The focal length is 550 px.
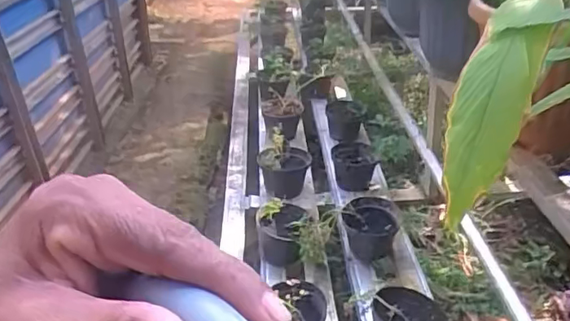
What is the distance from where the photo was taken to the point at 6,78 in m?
1.907

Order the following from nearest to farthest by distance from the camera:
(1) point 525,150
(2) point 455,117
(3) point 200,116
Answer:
(2) point 455,117
(1) point 525,150
(3) point 200,116

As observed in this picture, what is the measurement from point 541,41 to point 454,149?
0.174 metres

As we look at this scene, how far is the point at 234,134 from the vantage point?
238.7 cm

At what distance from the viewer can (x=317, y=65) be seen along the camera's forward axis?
7.997ft

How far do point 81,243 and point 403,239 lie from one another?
1487 millimetres

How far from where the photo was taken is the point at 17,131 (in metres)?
2.041

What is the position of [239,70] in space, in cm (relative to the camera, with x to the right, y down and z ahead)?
(-23.9, -47.8, 289.5)

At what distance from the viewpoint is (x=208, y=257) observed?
0.591 feet

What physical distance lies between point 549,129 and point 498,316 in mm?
852

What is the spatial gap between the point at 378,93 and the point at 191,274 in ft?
9.084

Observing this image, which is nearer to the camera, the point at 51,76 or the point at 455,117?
the point at 455,117

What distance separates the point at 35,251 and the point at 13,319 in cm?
2.3

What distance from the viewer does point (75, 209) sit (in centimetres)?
18.4

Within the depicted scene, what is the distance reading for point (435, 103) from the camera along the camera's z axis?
1549 millimetres

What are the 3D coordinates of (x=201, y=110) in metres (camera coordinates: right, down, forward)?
(-0.447, -0.269, 2.929)

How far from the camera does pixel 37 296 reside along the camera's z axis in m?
0.180

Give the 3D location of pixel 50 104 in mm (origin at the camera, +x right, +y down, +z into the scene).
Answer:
(-943, -225, 2211)

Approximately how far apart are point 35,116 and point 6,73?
1.184 feet

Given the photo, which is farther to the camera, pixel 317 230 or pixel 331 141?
pixel 331 141

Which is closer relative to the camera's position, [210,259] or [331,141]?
[210,259]

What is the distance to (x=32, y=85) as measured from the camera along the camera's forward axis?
217.6cm

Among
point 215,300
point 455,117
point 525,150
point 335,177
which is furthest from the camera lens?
point 335,177
